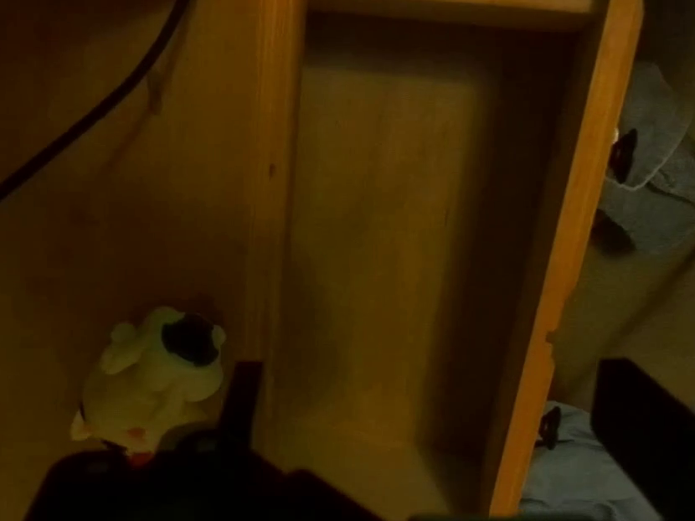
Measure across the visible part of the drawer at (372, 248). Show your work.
True size ≈ 16.4 cm
Edge pixels: (251, 240), (580, 264)
Apparent size = √((580 - 251)² + (264 - 240)²) = 330 px
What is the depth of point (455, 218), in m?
0.41
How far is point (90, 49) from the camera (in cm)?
31.6
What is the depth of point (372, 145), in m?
0.41
